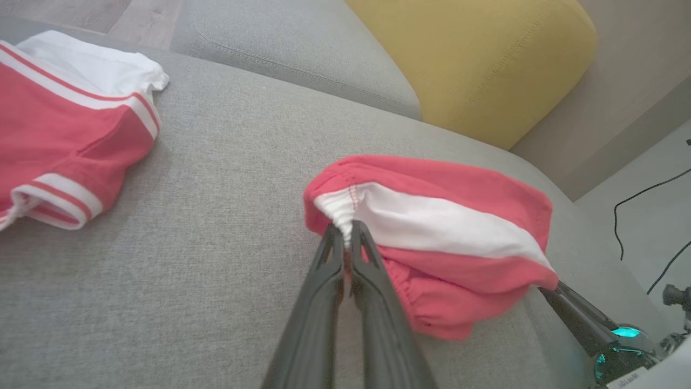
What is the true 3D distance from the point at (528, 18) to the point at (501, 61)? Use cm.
Approximately 9.1 centimeters.
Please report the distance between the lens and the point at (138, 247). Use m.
Approximately 0.147 meters.
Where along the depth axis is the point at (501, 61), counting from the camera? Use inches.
Approximately 22.6 inches.
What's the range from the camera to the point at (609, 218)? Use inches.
Approximately 31.9 inches.
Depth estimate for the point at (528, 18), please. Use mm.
Approximately 531 millimeters.
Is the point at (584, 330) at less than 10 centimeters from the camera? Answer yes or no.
No.
